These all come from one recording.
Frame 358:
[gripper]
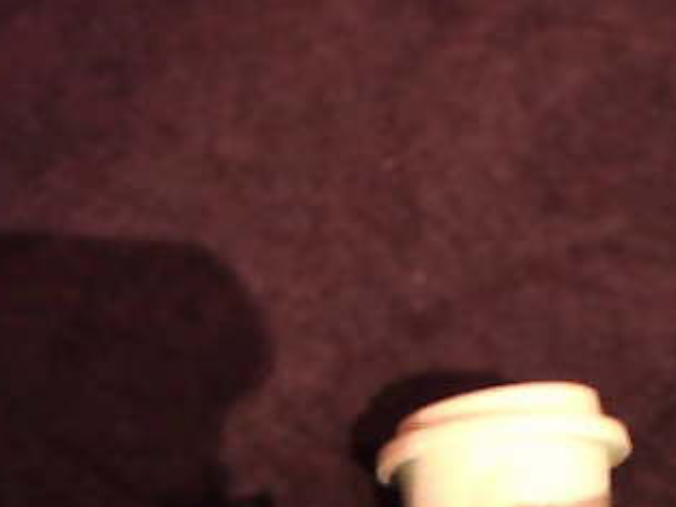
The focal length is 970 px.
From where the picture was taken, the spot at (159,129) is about 0.190 m away.
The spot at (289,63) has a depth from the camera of 0.200 m.
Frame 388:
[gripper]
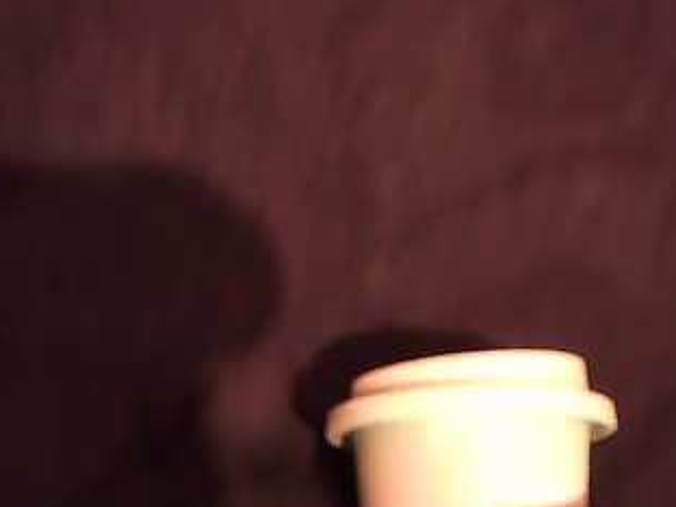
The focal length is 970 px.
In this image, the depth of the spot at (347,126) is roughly 0.170 m.
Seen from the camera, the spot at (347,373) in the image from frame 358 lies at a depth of 0.164 m.
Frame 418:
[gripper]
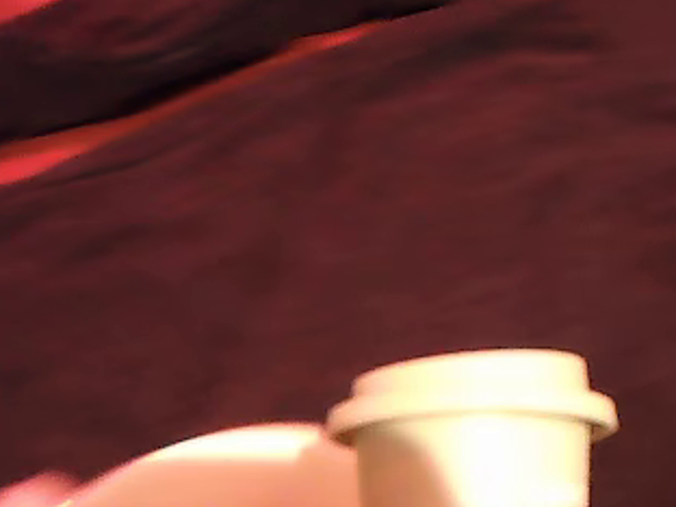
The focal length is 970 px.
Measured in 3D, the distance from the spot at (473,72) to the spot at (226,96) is 0.097 m.
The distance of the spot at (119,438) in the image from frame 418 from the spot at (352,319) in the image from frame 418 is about 0.075 m.
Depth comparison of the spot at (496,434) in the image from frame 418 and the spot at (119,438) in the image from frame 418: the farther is the spot at (119,438) in the image from frame 418.
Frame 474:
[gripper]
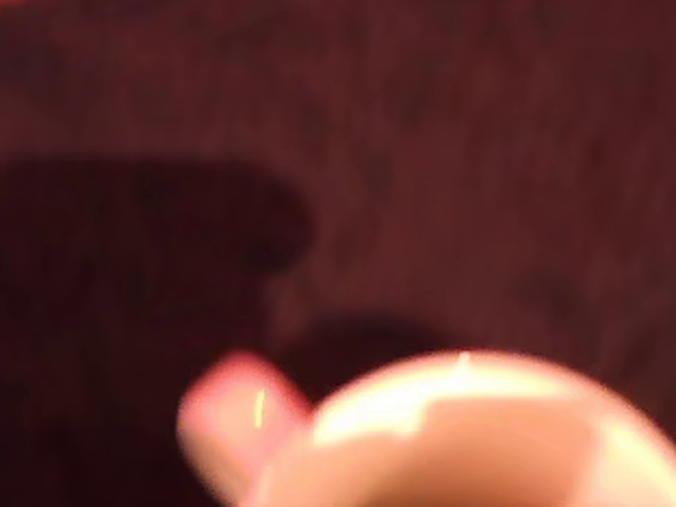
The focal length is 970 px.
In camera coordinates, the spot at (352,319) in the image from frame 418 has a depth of 0.299 m.
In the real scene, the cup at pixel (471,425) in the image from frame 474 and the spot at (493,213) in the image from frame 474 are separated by 0.114 m, point to point.
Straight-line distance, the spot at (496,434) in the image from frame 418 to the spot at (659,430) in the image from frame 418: 0.169 m.
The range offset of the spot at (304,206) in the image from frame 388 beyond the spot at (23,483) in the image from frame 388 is 0.023 m.
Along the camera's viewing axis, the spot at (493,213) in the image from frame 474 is 0.277 m out.
